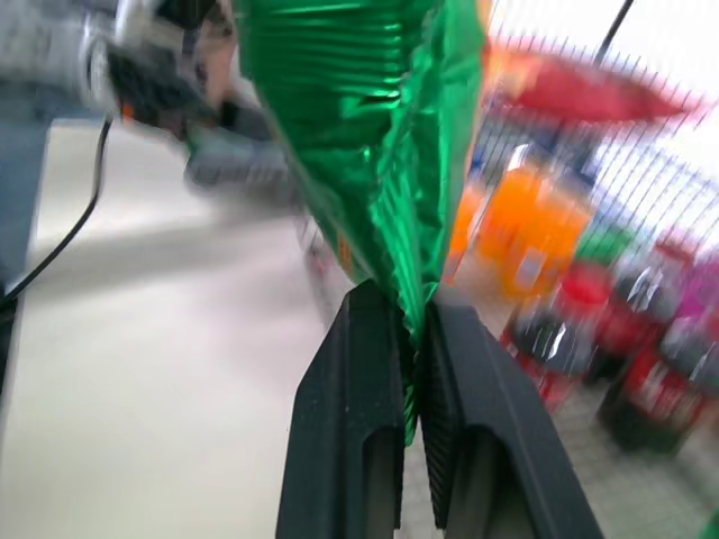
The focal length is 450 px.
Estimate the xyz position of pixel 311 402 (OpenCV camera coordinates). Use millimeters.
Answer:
(-6, 20, 64)

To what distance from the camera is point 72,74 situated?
325 mm

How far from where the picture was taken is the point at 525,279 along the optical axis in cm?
46.5

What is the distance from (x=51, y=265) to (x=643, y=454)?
54.8cm

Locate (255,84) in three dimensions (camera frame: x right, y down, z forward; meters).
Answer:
(-0.019, -0.036, 0.087)

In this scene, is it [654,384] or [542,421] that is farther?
[654,384]

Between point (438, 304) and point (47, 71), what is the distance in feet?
1.300

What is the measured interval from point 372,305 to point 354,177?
0.023 m

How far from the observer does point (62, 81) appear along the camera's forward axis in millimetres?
334

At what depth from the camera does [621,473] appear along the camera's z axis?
358 mm

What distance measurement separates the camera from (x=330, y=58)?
0.080 m

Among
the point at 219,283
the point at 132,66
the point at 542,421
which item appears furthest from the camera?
the point at 219,283

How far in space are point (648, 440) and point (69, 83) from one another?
1.746 feet

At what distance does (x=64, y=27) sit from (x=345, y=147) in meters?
0.361

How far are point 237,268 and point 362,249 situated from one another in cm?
39.7

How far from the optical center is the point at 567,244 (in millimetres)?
451

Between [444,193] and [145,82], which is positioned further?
[145,82]

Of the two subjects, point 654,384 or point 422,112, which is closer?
point 422,112

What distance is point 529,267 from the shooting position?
460 millimetres

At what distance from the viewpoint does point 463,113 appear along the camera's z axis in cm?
8.6

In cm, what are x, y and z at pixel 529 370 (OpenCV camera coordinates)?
(11.5, 6.7, 29.1)

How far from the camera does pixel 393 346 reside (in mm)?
69

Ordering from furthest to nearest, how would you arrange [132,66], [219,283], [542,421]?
[219,283], [132,66], [542,421]
